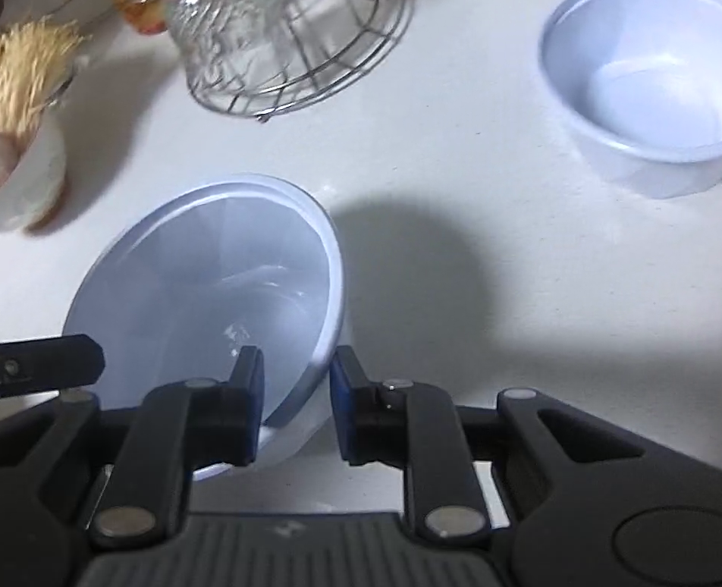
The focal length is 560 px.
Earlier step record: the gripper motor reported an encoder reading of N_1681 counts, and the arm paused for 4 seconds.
> Need the farther of the spot at pixel column 241, row 27 and the spot at pixel column 214, row 324 from the camera.
the spot at pixel column 241, row 27
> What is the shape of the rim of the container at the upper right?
The rim is round.
> which one closer to camera, the smaller pale blue tub near column 663, row 83 or the spot at pixel column 693, row 350?
the spot at pixel column 693, row 350
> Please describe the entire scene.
A black two-fingered gripper is positioned with its fingers on either side of the rim of a pale blue tub on a white surface. A second pale tub stands at the upper right, while a wire rack with clear glassware is at the top. At the upper left, there is a pale bowl near a bundle of straw-coloured bristles.
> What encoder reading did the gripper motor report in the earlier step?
N_1681 counts
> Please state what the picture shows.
The picture shows a black robotic gripper at the edge of a pale blue tub on a white surface, with other household items nearby.
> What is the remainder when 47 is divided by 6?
The remainder is 5.
